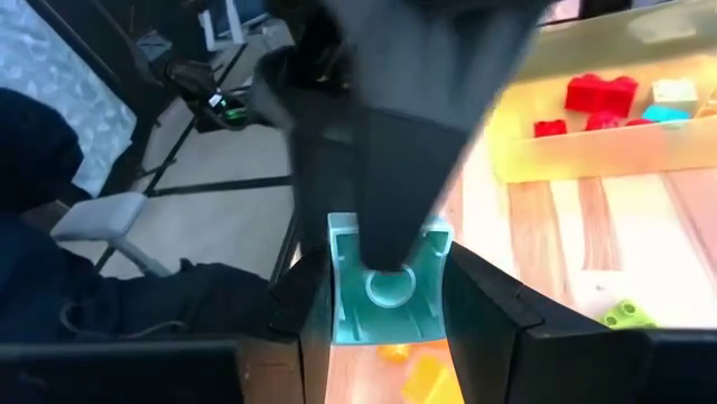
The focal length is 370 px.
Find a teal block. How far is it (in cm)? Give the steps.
Pixel: (661, 113)
Edges: (643, 113), (689, 113)
Apparent size = 689 - 643 = 46 px
Real size ~ 4.5 cm
Depth = focal length * real size / apparent size = 370 * 4.5 / 46 = 36.2 cm
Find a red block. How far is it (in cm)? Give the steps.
Pixel: (603, 119)
Edges: (587, 122), (618, 118)
Apparent size = sqrt((618 - 587)**2 + (122 - 118)**2) = 31 px
Real size ~ 3.2 cm
Depth = focal length * real size / apparent size = 370 * 3.2 / 31 = 38.2 cm
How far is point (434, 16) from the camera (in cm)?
8.3
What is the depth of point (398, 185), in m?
0.081
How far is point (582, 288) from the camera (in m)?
0.297
